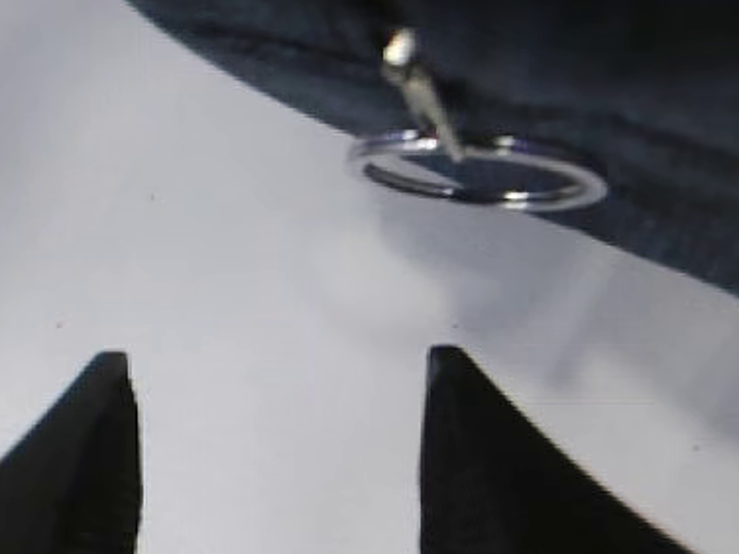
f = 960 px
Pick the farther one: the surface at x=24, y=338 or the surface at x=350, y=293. surface at x=24, y=338
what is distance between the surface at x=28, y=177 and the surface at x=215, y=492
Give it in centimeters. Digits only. 9.9
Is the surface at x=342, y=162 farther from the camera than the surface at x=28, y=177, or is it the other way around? surface at x=28, y=177
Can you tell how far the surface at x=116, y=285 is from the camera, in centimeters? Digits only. 23.0
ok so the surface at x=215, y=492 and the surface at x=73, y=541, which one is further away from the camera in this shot surface at x=215, y=492
